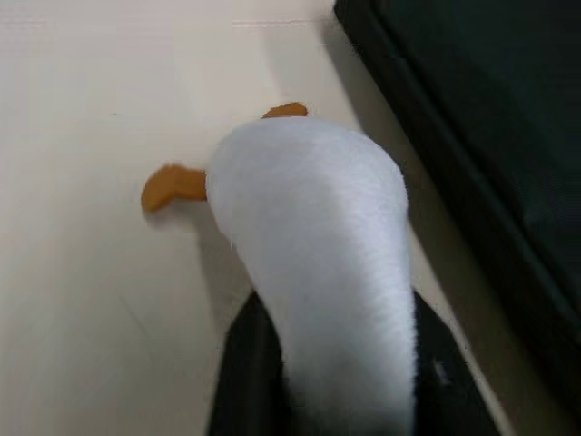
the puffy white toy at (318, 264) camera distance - 59 mm
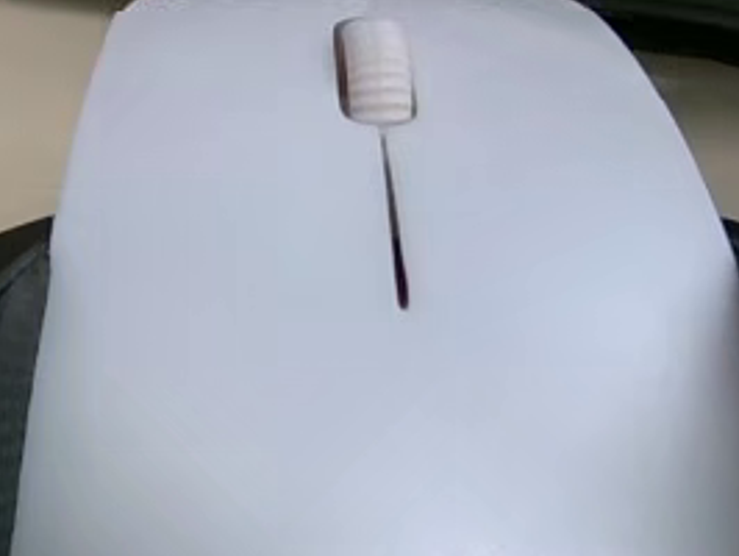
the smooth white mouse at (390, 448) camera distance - 74 mm
